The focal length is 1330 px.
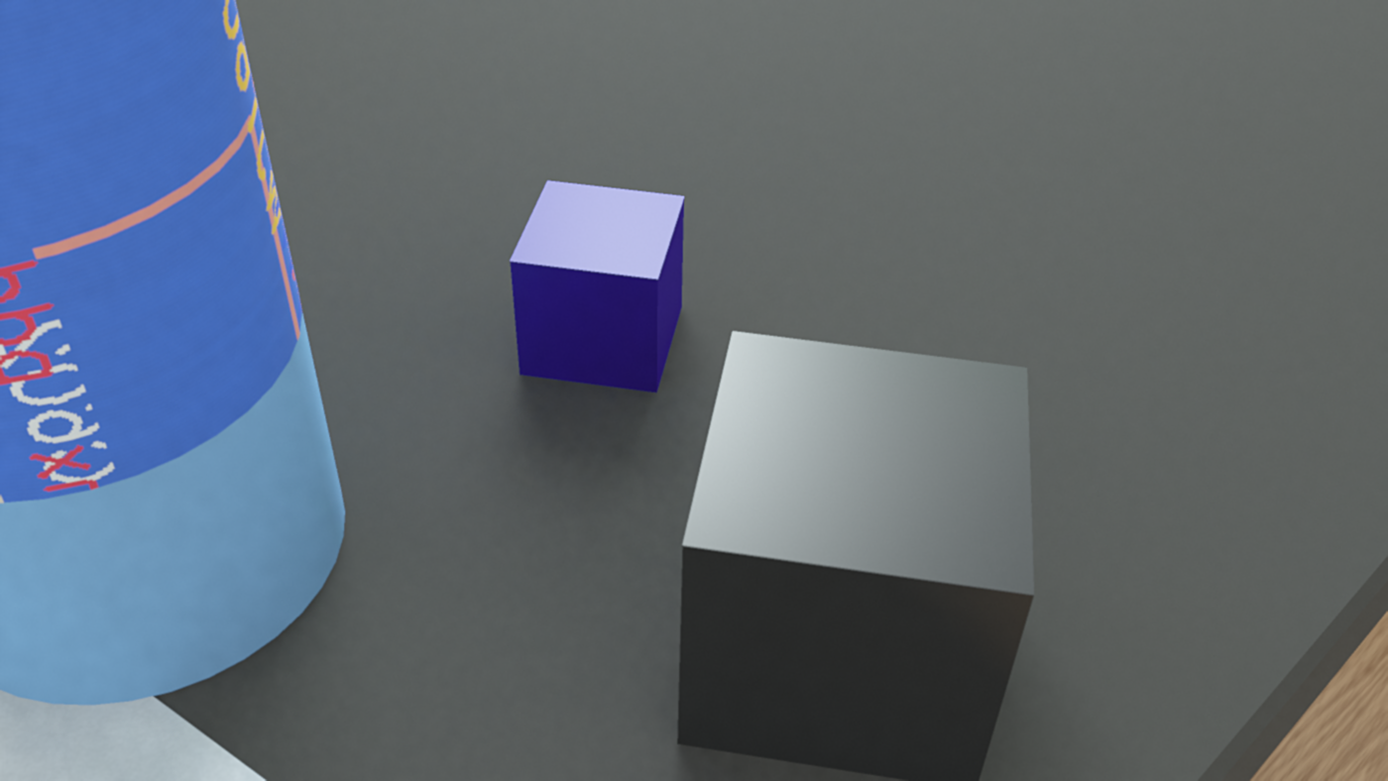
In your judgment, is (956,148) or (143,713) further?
(956,148)

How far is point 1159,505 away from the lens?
0.709 feet

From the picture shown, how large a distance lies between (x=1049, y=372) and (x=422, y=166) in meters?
0.14

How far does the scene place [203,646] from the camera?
0.598 feet

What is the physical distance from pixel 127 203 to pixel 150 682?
2.91 inches

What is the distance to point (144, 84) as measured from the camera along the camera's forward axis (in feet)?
0.45

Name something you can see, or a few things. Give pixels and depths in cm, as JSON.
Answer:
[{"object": "block", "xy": [599, 285], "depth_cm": 22.0}]

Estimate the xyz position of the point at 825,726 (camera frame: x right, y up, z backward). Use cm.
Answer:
(1.7, -4.3, -17.2)

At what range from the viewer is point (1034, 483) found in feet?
0.72

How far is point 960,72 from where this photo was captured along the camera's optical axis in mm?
324

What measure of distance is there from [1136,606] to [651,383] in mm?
87

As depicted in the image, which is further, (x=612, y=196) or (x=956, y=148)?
(x=956, y=148)

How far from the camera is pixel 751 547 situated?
154 millimetres

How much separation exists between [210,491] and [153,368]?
0.072 ft

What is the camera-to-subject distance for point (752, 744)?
177mm

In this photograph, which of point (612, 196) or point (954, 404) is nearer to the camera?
point (954, 404)

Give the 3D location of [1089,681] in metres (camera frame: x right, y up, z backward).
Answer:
(0.056, -0.041, -0.190)

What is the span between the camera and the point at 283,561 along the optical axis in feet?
0.61
